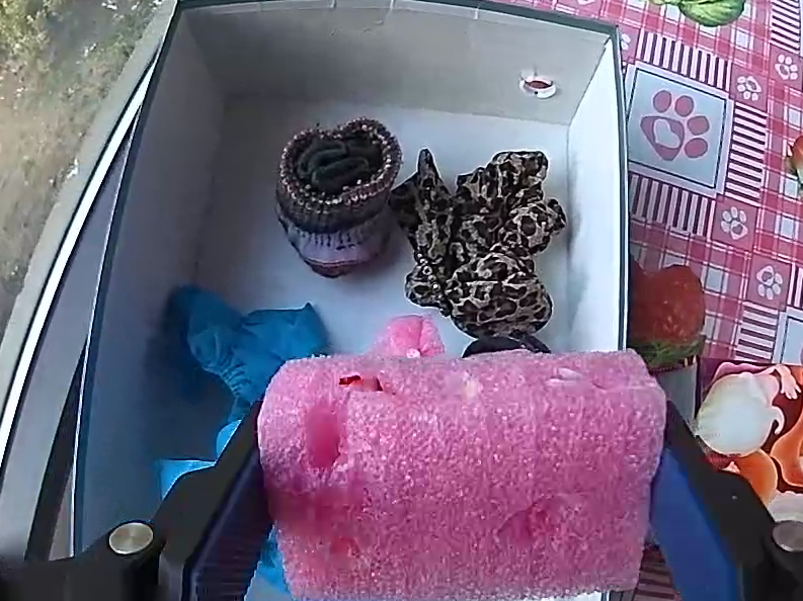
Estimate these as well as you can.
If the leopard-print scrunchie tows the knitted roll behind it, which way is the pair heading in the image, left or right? right
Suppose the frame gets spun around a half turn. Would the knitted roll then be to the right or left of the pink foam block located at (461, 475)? right
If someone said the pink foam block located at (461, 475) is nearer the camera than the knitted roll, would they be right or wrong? right
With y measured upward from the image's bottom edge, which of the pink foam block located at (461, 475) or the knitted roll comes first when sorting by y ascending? the pink foam block
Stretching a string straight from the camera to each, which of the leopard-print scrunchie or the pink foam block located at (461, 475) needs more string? the leopard-print scrunchie
